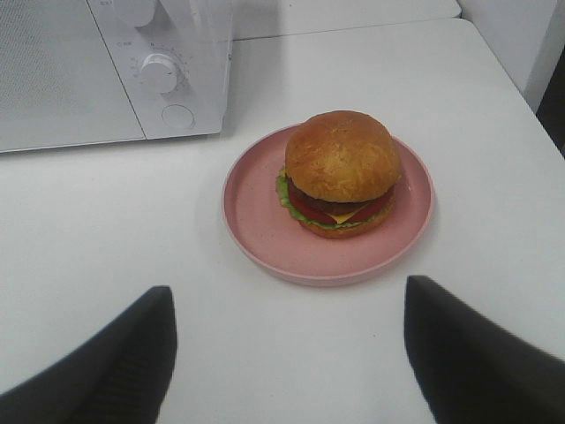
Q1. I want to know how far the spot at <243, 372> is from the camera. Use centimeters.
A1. 35.3cm

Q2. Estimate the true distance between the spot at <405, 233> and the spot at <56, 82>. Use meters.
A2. 0.391m

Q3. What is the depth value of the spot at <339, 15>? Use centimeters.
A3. 74.0cm

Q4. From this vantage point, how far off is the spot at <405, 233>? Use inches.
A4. 16.4in

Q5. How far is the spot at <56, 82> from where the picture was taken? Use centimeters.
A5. 47.2cm

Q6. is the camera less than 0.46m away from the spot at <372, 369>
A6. Yes

